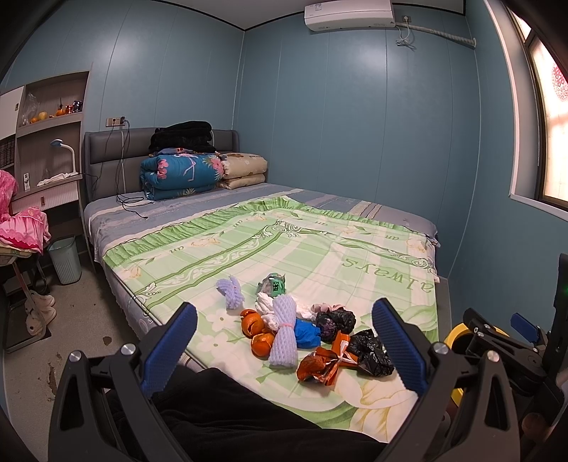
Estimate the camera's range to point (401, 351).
8.0cm
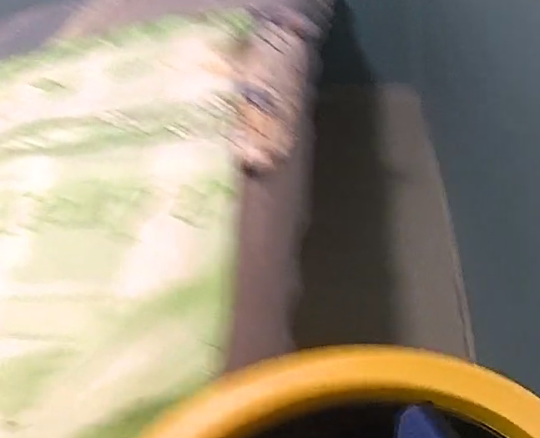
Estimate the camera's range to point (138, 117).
66.1cm
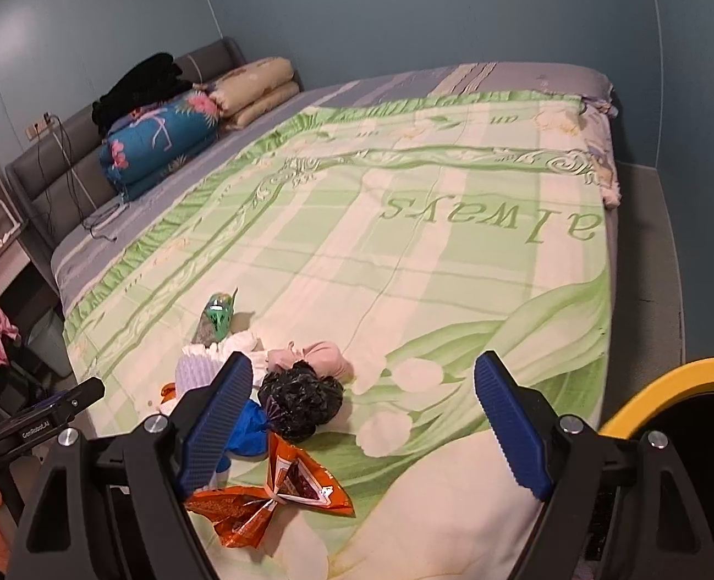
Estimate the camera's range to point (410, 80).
127.7cm
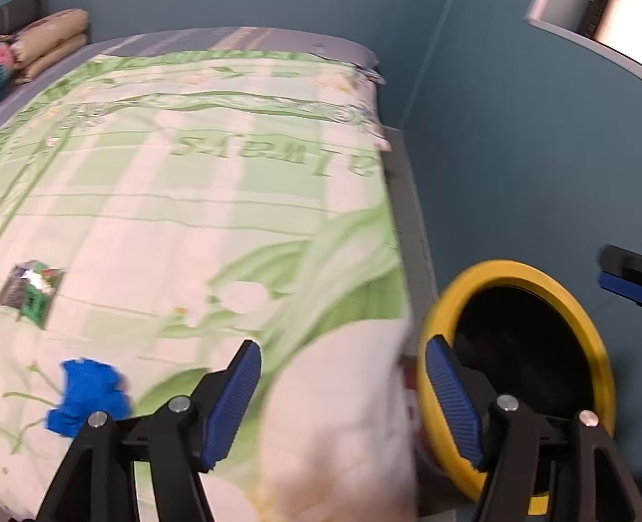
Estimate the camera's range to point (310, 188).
40.9cm
